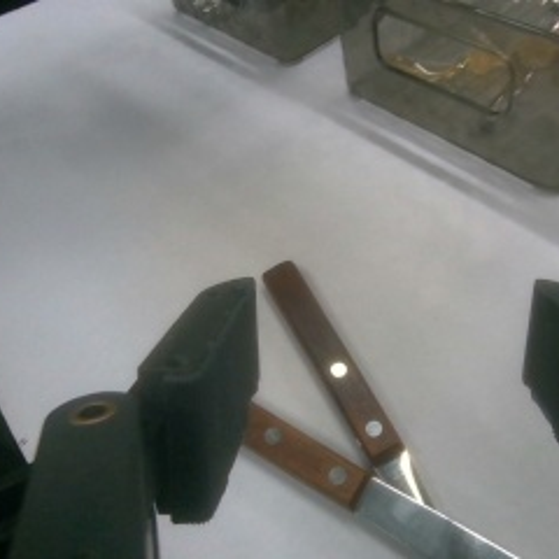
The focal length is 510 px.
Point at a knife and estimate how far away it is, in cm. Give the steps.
Pixel: (411, 522)
Edge pixels: (362, 518), (383, 482)
Size in pixels = sqrt((383 - 362)^2 + (518 - 482)^2) = 42 px
Actual size: about 1.3 cm
Depth = focal length * actual size / size in pixels = 510 * 1.3 / 42 = 15.8 cm
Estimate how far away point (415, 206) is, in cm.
25.2
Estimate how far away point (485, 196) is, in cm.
25.1
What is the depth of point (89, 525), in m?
0.049
